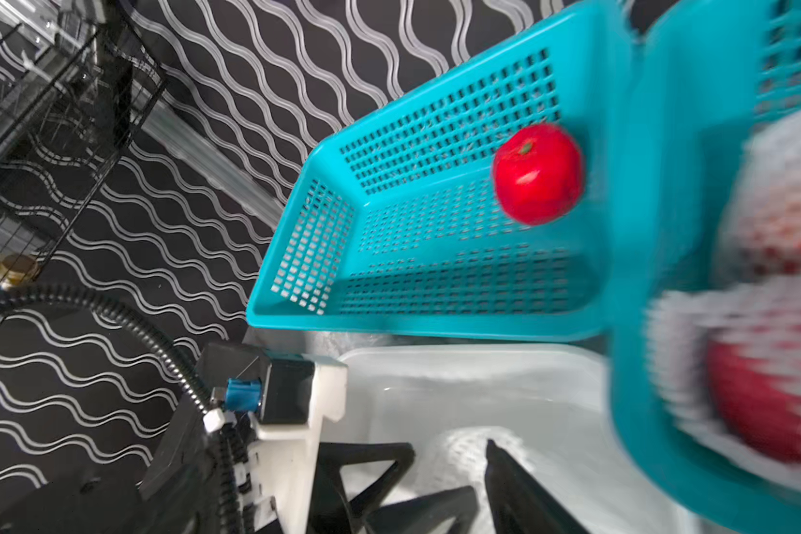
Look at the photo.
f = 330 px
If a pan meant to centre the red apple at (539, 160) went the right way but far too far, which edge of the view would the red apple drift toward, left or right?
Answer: left
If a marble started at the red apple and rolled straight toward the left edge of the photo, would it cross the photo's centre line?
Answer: yes
